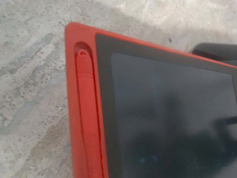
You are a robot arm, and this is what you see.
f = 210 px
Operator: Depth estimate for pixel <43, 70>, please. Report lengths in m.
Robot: 0.190 m
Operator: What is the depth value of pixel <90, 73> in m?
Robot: 0.100 m
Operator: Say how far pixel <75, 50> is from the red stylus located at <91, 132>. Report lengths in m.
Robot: 0.034 m
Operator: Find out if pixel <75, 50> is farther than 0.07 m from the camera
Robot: yes
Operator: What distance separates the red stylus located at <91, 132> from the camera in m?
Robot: 0.094 m
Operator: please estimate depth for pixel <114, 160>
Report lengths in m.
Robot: 0.097 m
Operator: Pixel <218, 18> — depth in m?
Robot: 0.281 m
